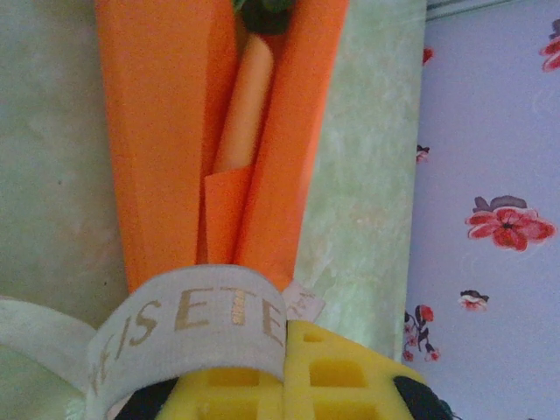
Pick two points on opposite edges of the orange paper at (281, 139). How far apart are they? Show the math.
Actual size ≈ 3.2 cm
Edge pixels: (262, 135), (316, 146)
Apparent size = √((316 − 262)² + (146 − 135)²) = 55 px
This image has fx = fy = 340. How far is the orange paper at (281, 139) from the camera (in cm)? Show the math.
Distance = focal length × actual size ÷ apparent size = 340 × 3.2 ÷ 55 = 19.8 cm
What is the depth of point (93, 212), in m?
0.166
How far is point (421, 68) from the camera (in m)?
0.556
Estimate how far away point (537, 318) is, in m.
0.521
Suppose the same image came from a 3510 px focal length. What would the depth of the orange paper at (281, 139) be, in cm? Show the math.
Distance = focal length × actual size ÷ apparent size = 3510 × 3.2 ÷ 55 = 204.2 cm
